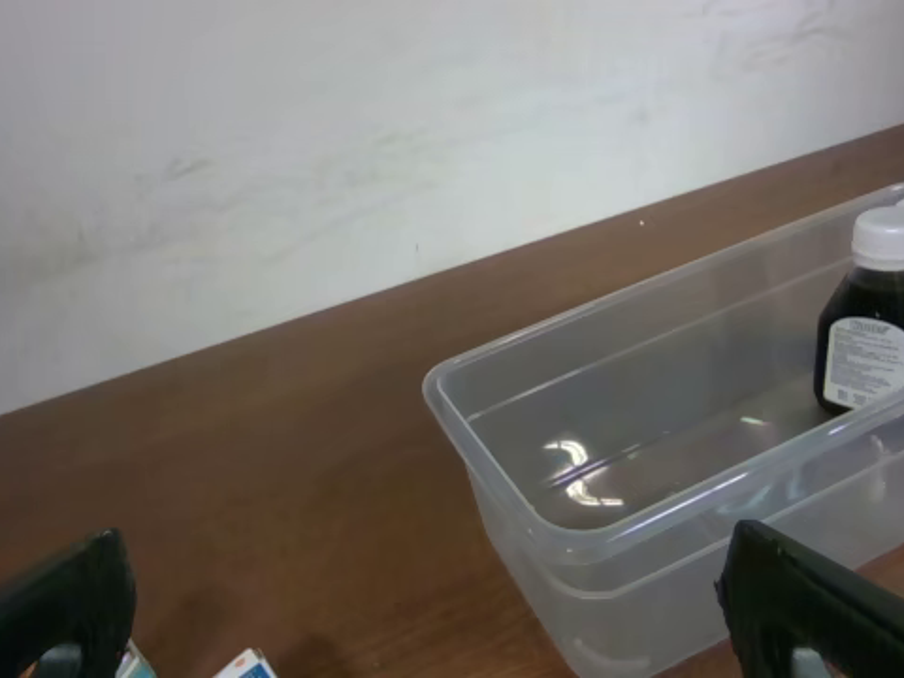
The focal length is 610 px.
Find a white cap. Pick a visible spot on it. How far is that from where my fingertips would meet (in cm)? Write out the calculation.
Where the fingertips would meet: at (427, 556), depth ≈ 9.5 cm
White cap: at (893, 228), depth ≈ 27.7 cm
Forward = object depth - fingertip depth = 27.7 - 9.5 = 18.2 cm
Right of the fingertips ≈ 21.2 cm
Down from the fingertips ≈ -8.5 cm
Straight-line distance = √(forward² + right² + down²) = √(18.2² + 21.2² + (-8.5)²) = 29.2 cm
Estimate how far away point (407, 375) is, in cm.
48.2
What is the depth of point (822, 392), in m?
0.34
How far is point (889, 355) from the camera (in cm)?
30.0
